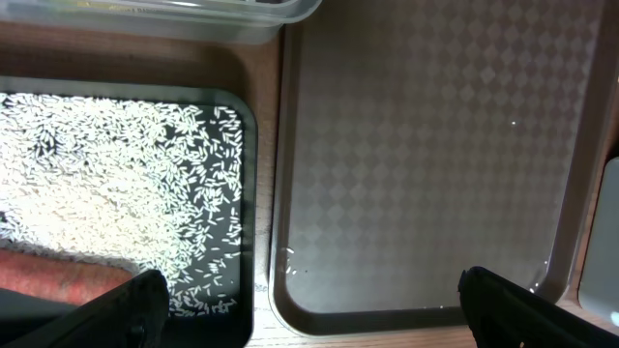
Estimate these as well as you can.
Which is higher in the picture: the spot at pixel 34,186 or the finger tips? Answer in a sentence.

The spot at pixel 34,186 is higher in the picture.

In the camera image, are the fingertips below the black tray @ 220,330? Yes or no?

No.

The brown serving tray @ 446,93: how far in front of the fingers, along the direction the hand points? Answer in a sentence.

Moving straight along its axis, the tool tip reaches the level of the brown serving tray @ 446,93 after 19.6 cm.

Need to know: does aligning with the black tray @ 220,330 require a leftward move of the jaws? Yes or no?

yes

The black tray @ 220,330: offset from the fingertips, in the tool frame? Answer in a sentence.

The TCP reaches the black tray @ 220,330 after a tool-frame translation of 7.2 cm left, 14.8 cm down and 9.7 cm forward.

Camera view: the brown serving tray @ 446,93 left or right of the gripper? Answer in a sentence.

Relative to the gripper, the brown serving tray @ 446,93 is on the right.

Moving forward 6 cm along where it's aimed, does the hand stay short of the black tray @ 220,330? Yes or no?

yes

